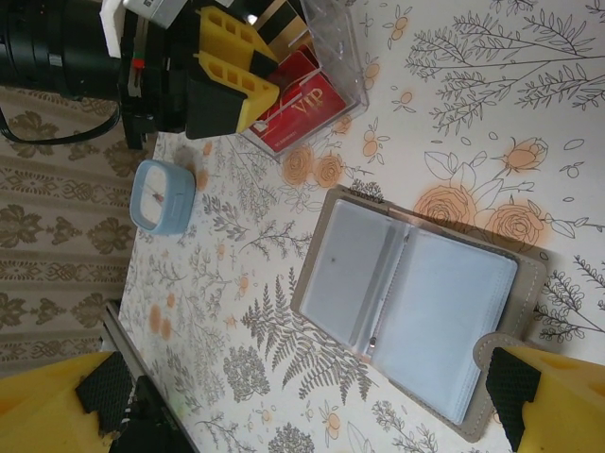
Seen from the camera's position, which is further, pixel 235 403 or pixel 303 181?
pixel 235 403

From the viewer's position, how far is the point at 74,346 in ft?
2.15

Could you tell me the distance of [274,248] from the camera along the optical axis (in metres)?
0.34

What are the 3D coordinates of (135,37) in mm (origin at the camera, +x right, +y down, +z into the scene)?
(-97, -108, 208)

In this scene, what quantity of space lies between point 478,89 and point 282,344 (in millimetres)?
242

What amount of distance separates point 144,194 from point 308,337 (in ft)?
1.05

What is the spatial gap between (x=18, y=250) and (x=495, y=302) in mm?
659

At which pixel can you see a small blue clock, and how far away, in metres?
(162, 195), 0.455 metres

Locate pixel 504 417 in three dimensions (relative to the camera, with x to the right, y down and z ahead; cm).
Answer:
(4.8, 4.6, 8.8)

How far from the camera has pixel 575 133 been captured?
0.18 metres

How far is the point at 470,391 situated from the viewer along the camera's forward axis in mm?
193

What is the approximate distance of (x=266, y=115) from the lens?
0.994 feet

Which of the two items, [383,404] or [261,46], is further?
[261,46]

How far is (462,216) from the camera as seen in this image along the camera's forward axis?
21.6 cm

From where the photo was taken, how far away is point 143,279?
1.838 feet

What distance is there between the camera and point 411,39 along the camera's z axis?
256 millimetres

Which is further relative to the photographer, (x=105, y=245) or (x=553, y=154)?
(x=105, y=245)

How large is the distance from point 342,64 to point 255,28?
2.97 inches
